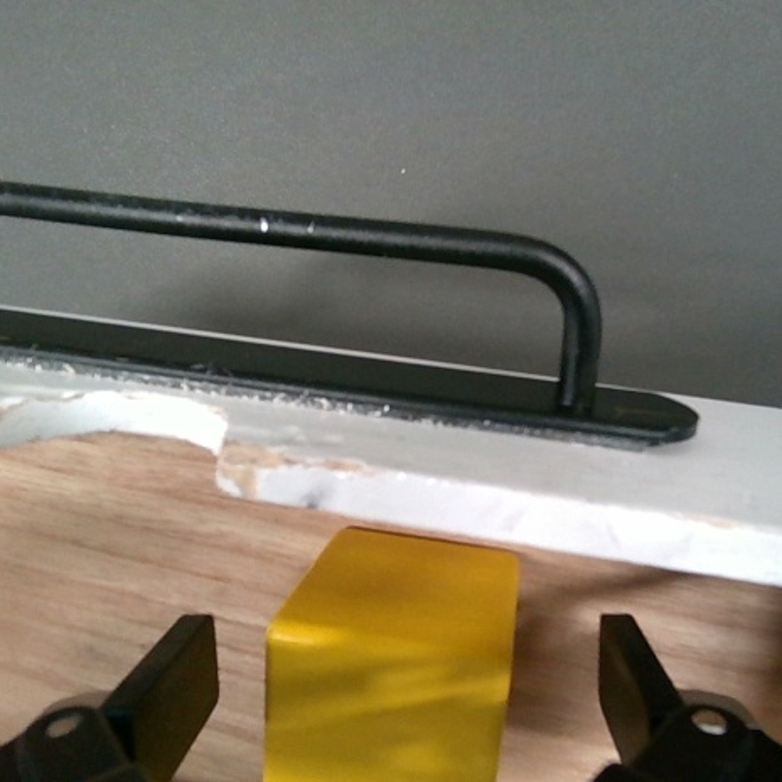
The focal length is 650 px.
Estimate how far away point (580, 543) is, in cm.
9.6
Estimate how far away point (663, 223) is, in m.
0.25
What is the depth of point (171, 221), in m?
0.13
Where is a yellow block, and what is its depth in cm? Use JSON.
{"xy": [390, 644], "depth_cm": 12.7}
